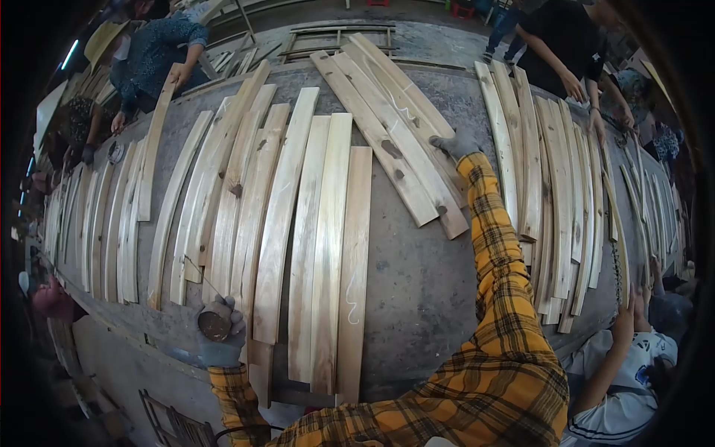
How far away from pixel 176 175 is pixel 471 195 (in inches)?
28.59

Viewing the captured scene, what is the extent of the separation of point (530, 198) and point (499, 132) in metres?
0.20

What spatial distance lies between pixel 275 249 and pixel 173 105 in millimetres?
778

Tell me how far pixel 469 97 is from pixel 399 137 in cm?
29.4

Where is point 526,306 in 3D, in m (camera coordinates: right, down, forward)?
(0.221, 0.108, 0.230)

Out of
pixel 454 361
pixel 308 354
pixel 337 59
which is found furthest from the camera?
pixel 337 59

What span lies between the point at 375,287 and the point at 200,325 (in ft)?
1.10

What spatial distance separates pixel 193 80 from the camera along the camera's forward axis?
67.1 cm

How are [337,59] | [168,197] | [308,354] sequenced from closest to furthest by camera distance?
1. [308,354]
2. [168,197]
3. [337,59]

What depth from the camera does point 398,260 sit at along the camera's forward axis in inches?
18.06

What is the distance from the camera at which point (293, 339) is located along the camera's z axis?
401 mm

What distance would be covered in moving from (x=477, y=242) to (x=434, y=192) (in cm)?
14.7

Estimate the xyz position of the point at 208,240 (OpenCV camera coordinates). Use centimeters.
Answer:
(-35.0, 3.6, 44.5)

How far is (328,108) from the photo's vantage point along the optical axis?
536mm

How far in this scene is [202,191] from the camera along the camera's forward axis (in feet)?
1.53

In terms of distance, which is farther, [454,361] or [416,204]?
[416,204]

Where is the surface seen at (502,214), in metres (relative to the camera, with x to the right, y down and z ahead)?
(0.248, -0.018, 0.345)

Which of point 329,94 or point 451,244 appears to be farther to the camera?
point 329,94

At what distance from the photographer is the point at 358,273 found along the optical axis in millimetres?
432

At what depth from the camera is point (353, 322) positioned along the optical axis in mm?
409

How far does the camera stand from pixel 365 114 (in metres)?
0.50

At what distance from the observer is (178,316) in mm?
421
